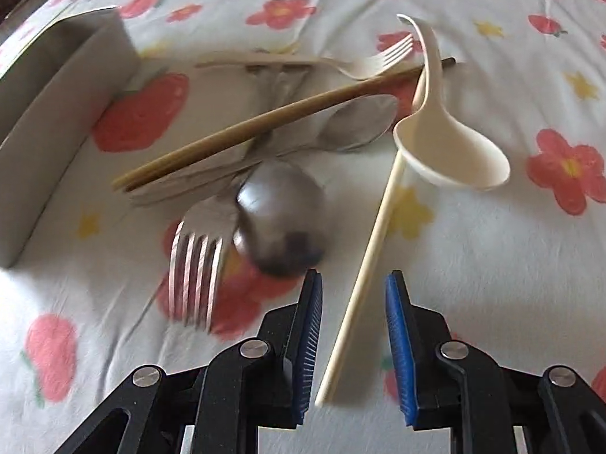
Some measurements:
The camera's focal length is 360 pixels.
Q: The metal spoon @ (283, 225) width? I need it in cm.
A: Approximately 4 centimeters
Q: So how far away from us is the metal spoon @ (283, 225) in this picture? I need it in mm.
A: Approximately 147 millimeters
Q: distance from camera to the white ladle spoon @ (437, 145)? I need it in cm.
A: Approximately 17 centimeters
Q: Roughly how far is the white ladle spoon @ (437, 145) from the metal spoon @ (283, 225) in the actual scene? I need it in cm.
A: Approximately 8 centimeters
